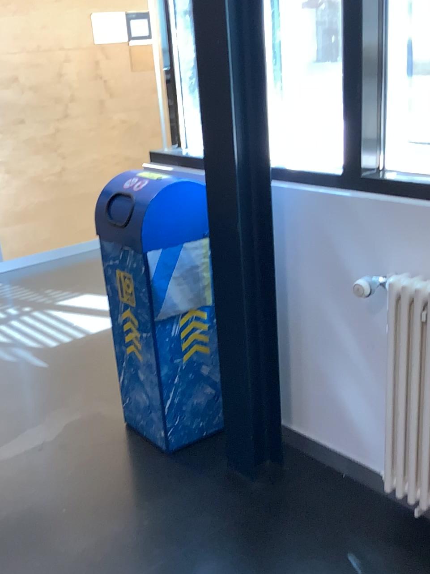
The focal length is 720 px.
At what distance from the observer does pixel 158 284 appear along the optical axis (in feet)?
8.77

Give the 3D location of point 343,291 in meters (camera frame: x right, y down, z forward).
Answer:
(0.44, 0.01, 2.43)

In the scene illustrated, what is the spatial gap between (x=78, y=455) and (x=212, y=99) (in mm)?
1528

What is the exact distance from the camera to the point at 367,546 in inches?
88.5

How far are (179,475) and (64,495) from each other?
1.43 ft

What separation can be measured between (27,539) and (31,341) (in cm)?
194

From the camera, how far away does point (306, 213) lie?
98.1 inches

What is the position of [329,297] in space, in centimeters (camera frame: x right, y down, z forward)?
(40, 4, 249)

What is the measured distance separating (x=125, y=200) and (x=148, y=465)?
1.04 metres

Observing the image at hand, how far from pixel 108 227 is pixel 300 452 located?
115 cm

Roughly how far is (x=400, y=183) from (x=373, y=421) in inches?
32.2

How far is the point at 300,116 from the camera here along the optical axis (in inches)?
92.4

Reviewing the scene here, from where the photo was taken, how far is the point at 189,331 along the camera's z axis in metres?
2.81

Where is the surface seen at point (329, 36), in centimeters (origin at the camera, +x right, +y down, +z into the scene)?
(34, -75, 218)

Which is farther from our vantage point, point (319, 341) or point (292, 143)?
point (319, 341)

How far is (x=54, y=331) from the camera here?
436 cm

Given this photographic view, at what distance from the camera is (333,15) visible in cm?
216

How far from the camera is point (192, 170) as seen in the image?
2970 millimetres

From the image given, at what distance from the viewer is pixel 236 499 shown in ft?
8.39
